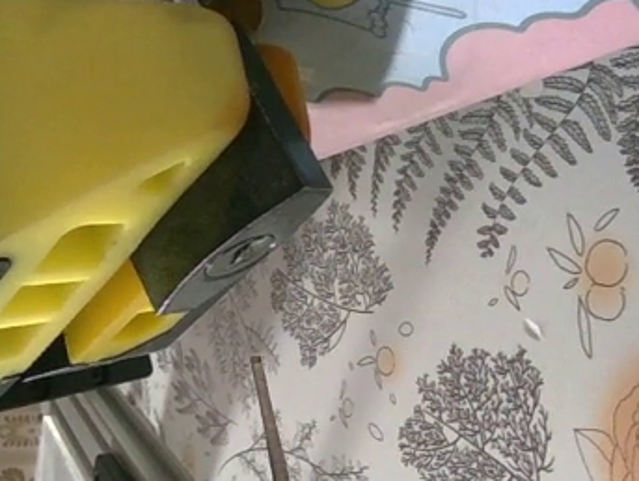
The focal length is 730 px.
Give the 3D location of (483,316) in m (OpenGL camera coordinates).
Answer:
(0.042, -0.020, -0.187)

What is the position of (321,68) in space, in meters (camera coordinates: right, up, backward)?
(0.000, 0.025, -0.109)

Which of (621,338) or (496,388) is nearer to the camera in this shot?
(621,338)

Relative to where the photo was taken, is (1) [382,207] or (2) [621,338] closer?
(2) [621,338]

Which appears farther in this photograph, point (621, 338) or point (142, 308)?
point (621, 338)

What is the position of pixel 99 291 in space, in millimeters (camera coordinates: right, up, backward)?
(-36, -8, -118)

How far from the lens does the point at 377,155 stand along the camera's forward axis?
0.233 m

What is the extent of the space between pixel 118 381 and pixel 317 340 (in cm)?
10.9

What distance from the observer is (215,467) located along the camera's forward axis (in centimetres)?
32.0

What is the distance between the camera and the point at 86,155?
8.5 centimetres

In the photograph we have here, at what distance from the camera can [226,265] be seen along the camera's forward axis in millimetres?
102

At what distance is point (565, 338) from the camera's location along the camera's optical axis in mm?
165

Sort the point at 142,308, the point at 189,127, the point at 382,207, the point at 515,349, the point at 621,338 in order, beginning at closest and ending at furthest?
the point at 189,127
the point at 142,308
the point at 621,338
the point at 515,349
the point at 382,207

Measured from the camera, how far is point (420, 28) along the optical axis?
100 mm

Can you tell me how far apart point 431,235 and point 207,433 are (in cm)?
17.4

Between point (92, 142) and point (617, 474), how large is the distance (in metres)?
0.125

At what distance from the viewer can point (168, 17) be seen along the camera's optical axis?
0.091 m

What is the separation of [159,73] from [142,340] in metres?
0.058

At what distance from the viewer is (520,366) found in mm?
175

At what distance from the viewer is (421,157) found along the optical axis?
0.214 meters

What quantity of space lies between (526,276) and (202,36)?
11.2 cm

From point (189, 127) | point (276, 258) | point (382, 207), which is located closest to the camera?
point (189, 127)

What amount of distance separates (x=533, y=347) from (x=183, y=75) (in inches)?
4.55
